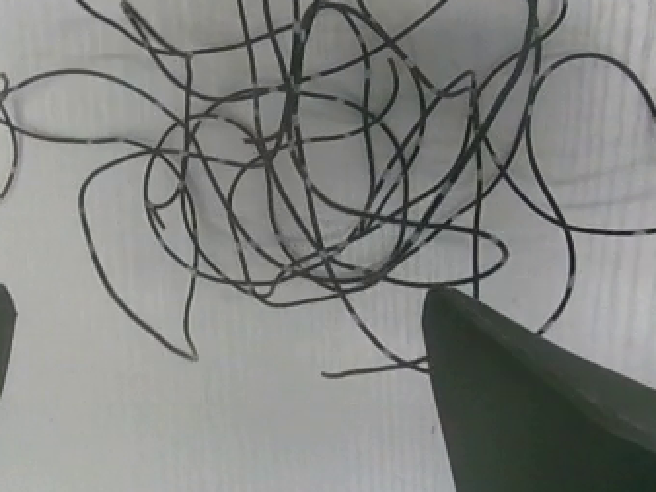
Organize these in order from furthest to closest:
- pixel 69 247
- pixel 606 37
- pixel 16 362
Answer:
1. pixel 16 362
2. pixel 69 247
3. pixel 606 37

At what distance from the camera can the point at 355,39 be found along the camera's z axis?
23.6 cm

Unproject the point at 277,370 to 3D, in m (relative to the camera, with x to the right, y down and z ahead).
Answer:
(-0.019, 0.044, 0.273)

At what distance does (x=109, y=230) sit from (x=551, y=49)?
158 mm

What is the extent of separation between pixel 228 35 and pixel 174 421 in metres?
0.146

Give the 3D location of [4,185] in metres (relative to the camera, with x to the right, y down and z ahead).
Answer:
(-0.122, -0.023, 0.273)

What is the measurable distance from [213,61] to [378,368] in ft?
0.386

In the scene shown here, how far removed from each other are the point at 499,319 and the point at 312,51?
0.136 meters

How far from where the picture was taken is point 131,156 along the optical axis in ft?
0.853

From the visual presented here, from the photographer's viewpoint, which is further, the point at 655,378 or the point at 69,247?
the point at 69,247

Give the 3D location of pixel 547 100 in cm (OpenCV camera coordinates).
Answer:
(6.3, -4.3, 23.1)

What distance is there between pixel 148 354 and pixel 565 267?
0.149m

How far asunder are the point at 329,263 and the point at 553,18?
101mm

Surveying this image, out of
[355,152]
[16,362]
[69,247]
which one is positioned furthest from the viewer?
[16,362]

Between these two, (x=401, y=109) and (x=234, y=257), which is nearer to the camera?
(x=401, y=109)

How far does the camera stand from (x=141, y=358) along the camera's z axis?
28.4 cm

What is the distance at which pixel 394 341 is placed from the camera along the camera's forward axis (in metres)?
0.262

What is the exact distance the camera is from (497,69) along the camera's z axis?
231 mm

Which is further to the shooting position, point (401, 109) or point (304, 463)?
point (304, 463)

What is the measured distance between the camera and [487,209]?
0.243 meters

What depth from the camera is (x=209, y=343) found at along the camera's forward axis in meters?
0.276

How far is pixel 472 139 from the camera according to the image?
238 mm

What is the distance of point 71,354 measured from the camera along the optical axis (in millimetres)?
290
